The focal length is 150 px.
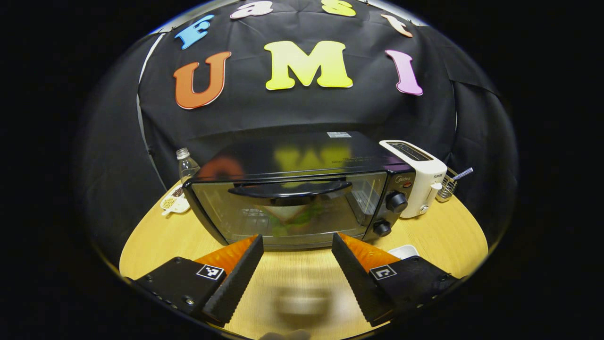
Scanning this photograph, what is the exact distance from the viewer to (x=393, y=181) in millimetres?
162

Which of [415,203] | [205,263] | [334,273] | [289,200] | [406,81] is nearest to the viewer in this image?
[205,263]

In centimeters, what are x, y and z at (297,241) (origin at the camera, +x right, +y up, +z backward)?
(-0.5, -12.8, -22.9)

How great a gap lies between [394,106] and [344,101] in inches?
9.34

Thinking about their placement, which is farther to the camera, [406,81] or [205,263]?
[406,81]

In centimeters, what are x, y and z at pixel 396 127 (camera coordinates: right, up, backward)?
(41.8, 23.0, -53.3)

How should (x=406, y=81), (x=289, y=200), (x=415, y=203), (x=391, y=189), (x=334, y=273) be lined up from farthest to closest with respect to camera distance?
(x=406, y=81) → (x=415, y=203) → (x=334, y=273) → (x=391, y=189) → (x=289, y=200)

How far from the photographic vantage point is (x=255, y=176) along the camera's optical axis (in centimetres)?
16.0

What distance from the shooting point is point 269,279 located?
192mm

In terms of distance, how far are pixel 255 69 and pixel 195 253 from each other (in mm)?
678

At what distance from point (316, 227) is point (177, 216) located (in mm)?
405

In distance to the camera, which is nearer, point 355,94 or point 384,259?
point 384,259

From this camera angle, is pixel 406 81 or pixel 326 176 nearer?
pixel 326 176

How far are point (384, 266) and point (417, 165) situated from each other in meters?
0.249

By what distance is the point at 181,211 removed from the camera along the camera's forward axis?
325 millimetres

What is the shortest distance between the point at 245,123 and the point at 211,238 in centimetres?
45.4

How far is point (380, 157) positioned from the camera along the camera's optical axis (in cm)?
18.8

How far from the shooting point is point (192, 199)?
16.4 centimetres

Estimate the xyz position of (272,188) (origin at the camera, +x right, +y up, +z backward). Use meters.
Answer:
(-0.027, -0.016, -0.148)

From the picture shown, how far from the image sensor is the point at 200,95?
0.435 metres

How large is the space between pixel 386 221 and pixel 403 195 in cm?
6.4

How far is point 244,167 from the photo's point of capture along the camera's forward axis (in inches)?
7.16

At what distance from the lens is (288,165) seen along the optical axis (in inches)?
7.15
